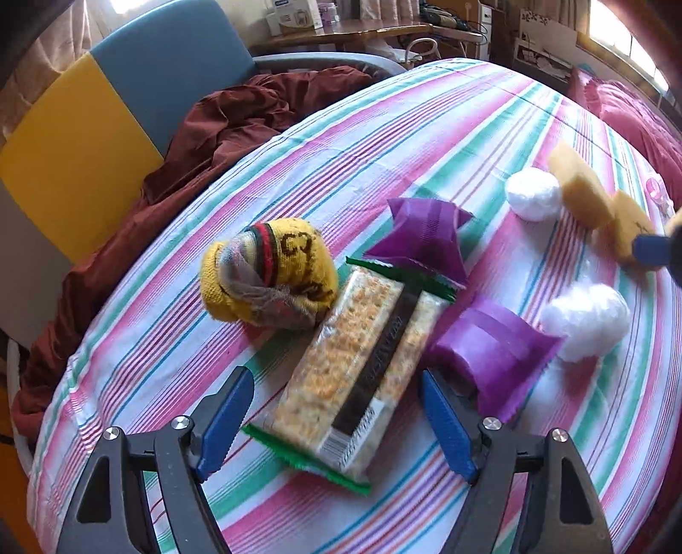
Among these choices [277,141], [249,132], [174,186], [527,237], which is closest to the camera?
[527,237]

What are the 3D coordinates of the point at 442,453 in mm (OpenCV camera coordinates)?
(52, 76, 103)

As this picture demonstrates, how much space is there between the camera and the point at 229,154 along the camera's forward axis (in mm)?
241

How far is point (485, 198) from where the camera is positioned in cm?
16.2

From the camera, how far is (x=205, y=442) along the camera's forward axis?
2.53 inches

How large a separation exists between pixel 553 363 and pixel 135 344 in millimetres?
280

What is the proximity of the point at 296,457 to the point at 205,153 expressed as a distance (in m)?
0.358

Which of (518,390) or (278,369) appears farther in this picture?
(278,369)

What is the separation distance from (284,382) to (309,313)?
41 millimetres

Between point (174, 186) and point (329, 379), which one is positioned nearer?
point (329, 379)

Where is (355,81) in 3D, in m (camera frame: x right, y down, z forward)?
(0.036, -0.389, 0.353)

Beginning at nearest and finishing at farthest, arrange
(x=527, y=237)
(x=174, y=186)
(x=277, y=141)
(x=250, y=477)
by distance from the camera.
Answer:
(x=250, y=477) → (x=527, y=237) → (x=277, y=141) → (x=174, y=186)

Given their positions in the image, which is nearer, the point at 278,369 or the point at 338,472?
the point at 338,472

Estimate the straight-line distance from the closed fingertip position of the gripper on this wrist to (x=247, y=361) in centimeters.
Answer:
5.0

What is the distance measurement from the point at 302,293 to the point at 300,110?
42.3 cm

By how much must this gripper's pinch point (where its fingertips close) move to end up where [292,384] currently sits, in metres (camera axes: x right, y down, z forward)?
(-0.018, 0.002, -0.024)

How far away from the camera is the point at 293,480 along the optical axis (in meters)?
0.107

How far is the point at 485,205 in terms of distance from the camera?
0.160m

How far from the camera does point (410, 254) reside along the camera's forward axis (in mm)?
129

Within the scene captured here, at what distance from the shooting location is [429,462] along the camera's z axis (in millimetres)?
102

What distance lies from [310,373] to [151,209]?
0.787ft

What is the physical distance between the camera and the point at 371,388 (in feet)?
0.338

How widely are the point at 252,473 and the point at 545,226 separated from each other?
251mm

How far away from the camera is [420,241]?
0.126m

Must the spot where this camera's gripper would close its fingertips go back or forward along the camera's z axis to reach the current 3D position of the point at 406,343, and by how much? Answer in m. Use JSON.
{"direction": "back", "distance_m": 0.019}

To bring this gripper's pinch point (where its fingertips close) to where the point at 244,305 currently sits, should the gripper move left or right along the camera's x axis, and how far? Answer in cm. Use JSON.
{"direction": "left", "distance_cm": 4.0}

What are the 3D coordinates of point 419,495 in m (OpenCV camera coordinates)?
(0.041, 0.096, 0.095)
